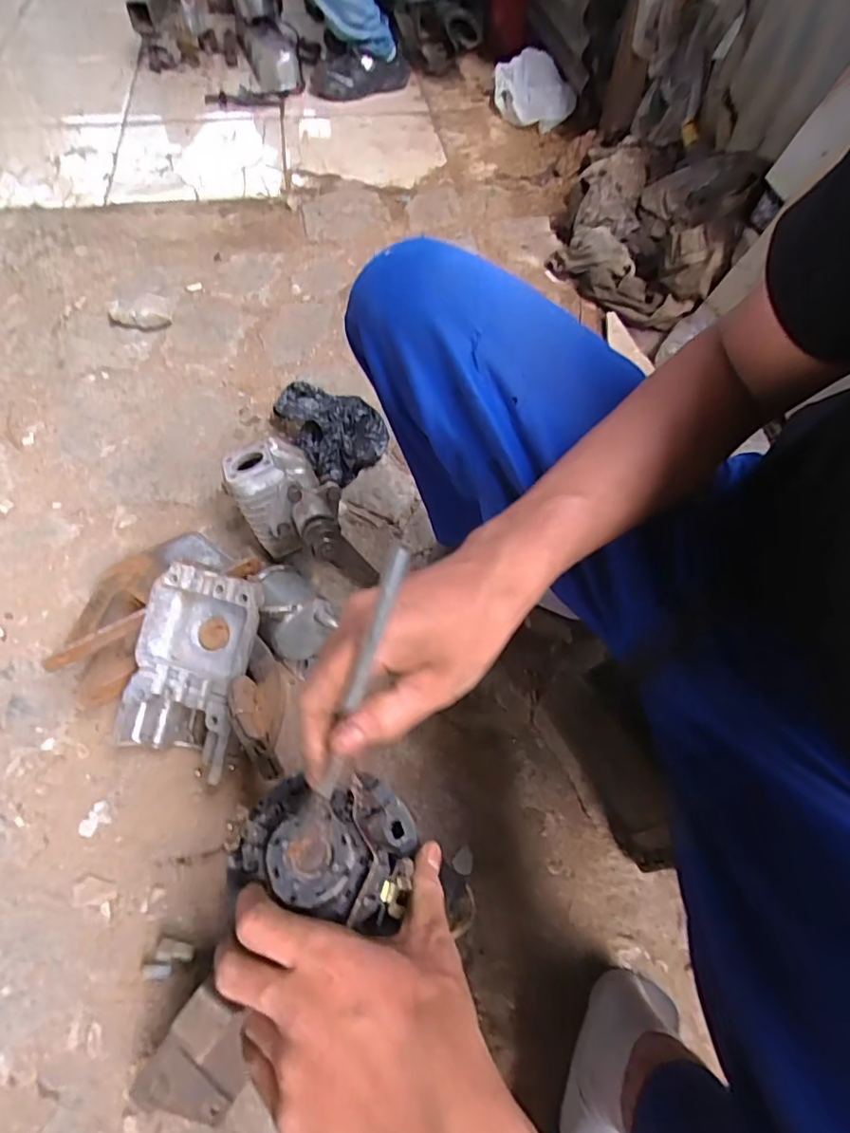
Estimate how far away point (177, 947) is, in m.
0.542
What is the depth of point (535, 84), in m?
1.405
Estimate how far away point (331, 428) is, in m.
0.831
